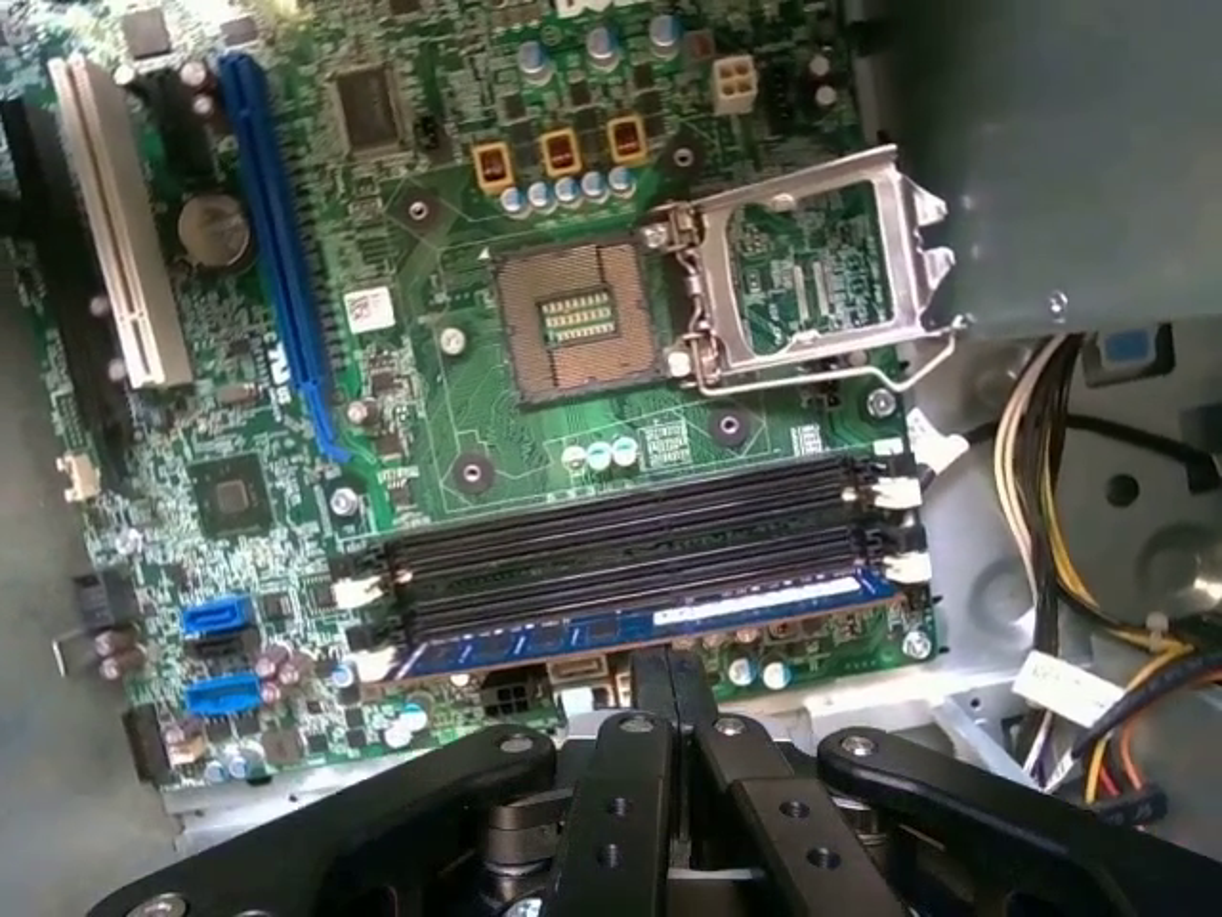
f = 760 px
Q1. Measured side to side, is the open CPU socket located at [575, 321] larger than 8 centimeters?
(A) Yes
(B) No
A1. B

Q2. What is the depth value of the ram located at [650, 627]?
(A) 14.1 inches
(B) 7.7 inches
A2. B

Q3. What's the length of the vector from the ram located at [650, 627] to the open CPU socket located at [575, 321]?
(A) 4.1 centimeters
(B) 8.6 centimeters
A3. B

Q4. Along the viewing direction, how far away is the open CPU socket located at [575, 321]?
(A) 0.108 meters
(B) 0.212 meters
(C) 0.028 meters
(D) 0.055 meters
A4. B

